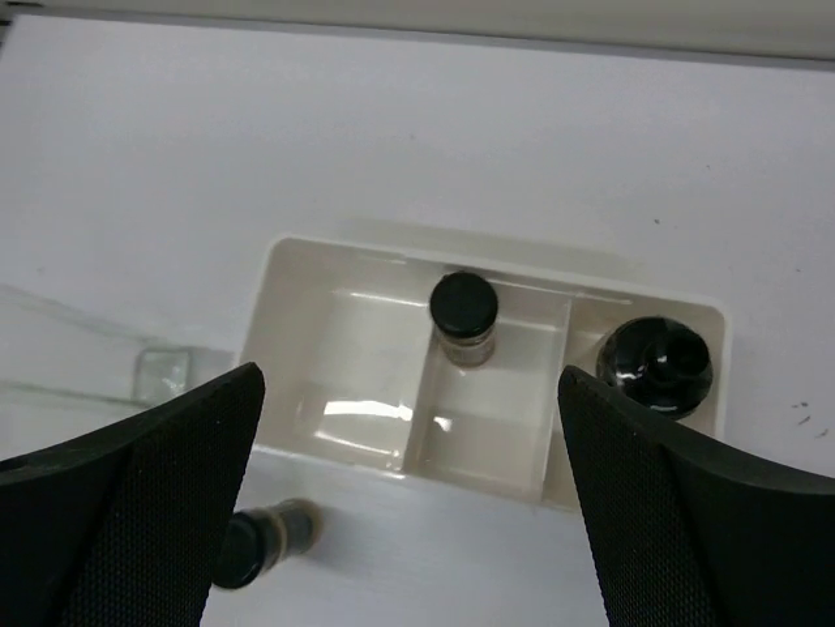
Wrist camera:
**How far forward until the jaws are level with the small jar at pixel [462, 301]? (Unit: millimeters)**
About 115 millimeters.

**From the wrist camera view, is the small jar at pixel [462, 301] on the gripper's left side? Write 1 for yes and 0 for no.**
0

